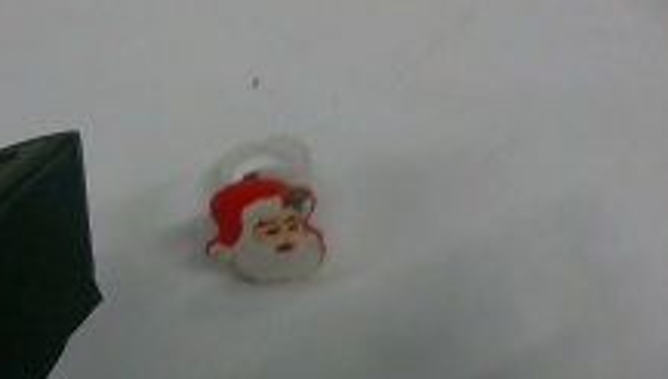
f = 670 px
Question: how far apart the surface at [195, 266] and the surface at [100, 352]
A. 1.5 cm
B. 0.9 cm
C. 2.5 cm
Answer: C. 2.5 cm

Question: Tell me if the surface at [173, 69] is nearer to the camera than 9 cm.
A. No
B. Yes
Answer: A. No

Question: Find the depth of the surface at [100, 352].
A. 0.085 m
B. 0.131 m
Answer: B. 0.131 m

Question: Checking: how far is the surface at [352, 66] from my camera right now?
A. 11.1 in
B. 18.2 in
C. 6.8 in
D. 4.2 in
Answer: C. 6.8 in

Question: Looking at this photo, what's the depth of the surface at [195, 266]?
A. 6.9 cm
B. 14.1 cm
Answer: B. 14.1 cm

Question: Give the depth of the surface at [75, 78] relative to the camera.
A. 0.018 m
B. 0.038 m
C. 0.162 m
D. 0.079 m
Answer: C. 0.162 m

